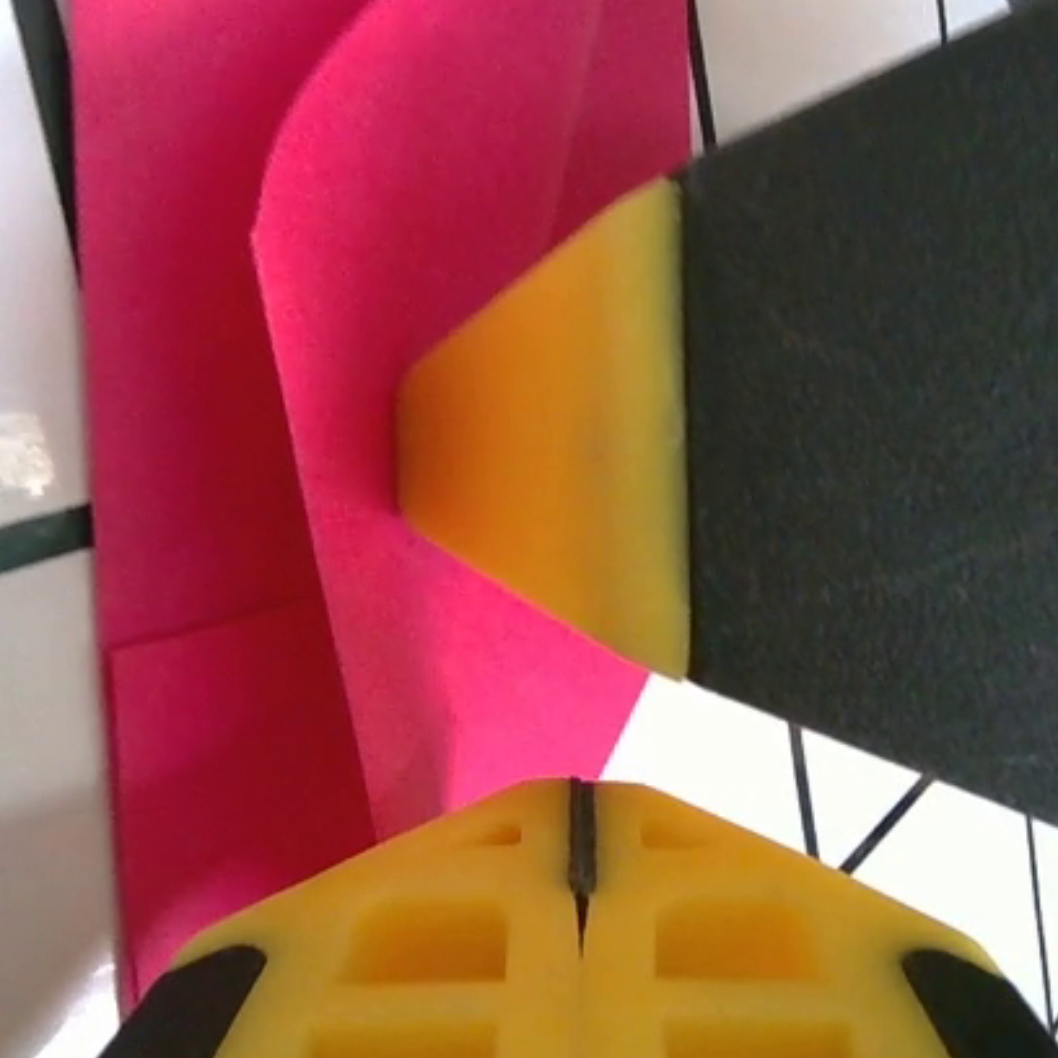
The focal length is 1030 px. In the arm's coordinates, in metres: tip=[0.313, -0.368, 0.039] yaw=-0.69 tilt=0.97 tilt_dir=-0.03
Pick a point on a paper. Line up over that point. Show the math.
Paper: at (403, 40)
Going straight down, the gripper lands at: (394, 783)
Error right in the picture ≈ -0.004 m
Error up in the picture ≈ 0.081 m
Picture right, in the arm's axes = (cos(yaw), sin(yaw)) = (cos(-0.69), sin(-0.69)) = (0.771, -0.637)
Picture up, in the arm's axes = (-sin(yaw), cos(yaw)) = (0.637, 0.771)
Move = error right × picture right + error up × picture up = -0.004 × (0.771, -0.637) + 0.081 × (0.637, 0.771) = (0.049, 0.065) m
Goal = tip + move = (0.313, -0.368) + (0.049, 0.065) = (0.362, -0.303) m
Length of the move = √(0.049² + 0.065²) = 0.081 m
Already lined up (within 0.02 m)? 0.081 ≥ 0.02, so no
